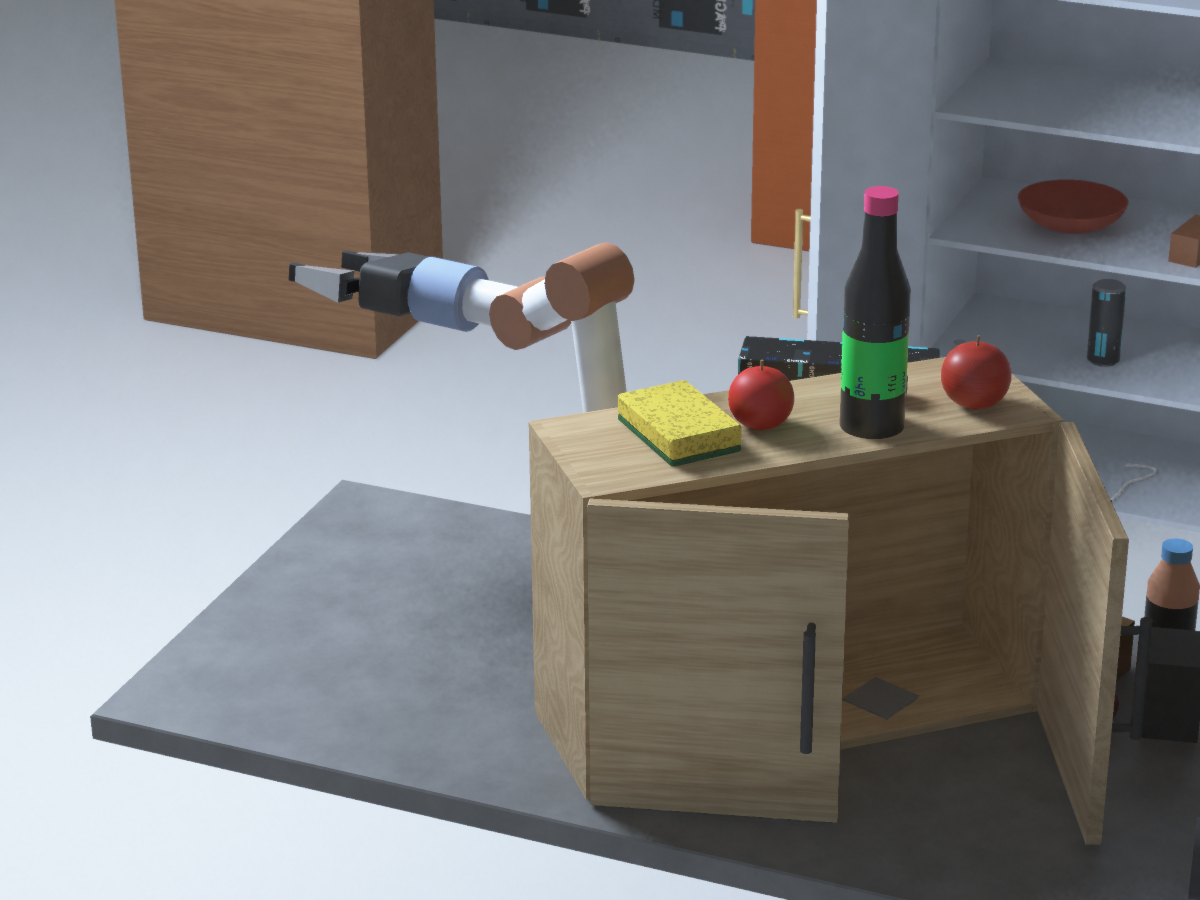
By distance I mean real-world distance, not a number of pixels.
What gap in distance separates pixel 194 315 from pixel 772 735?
277.3cm

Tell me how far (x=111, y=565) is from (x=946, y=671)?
188.5cm

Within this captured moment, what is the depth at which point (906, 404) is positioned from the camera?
2.546m

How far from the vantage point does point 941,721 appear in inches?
103.24

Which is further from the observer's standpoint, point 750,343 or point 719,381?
point 719,381

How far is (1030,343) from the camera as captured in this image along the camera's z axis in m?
4.418

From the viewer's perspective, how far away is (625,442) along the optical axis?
2.479 metres

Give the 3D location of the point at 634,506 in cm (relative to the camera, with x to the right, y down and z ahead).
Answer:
(3.0, 5.0, 236.6)

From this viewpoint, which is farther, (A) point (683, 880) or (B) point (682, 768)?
(A) point (683, 880)

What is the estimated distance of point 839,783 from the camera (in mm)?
2545

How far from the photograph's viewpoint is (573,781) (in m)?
2.551

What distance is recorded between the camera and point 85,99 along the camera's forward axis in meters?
6.191

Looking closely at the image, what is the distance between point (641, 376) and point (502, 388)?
0.827ft

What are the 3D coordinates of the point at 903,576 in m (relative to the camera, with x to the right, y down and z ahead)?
(0.308, 0.128, 2.734)

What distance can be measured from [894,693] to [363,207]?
7.626ft

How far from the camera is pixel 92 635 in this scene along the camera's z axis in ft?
13.236

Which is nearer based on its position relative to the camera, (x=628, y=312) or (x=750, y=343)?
(x=750, y=343)
